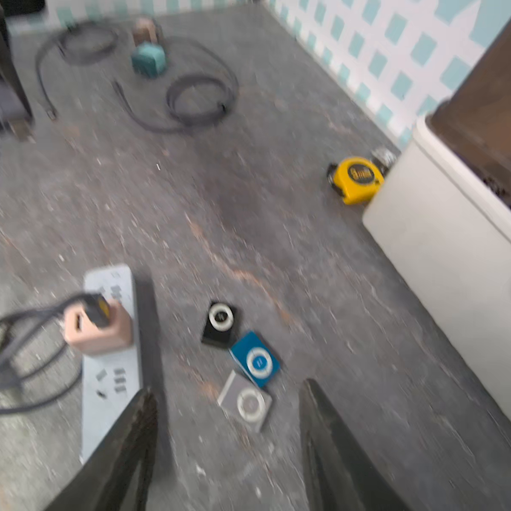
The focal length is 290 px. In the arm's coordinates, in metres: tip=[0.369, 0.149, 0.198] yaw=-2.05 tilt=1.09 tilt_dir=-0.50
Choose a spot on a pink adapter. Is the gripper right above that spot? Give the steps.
Pink adapter: at (99, 328)
Spot straight below the gripper: (211, 445)
Error right in the image ≈ -0.084 m
Error up in the image ≈ 0.060 m
Image right, in the arm's axes = (cos(yaw), sin(yaw)) = (cos(-2.05), sin(-2.05)) = (-0.461, -0.887)
Image up, in the arm's axes = (-sin(yaw), cos(yaw)) = (0.887, -0.461)
Move = error right × image right + error up × image up = -0.084 × (-0.461, -0.887) + 0.060 × (0.887, -0.461) = (0.092, 0.047) m
Target = tip + move = (0.369, 0.149) + (0.092, 0.047) = (0.461, 0.196) m
Length of the move = √(0.092² + 0.047²) = 0.103 m
Lined up (within 0.02 m)? 0.103 ≥ 0.02, so no
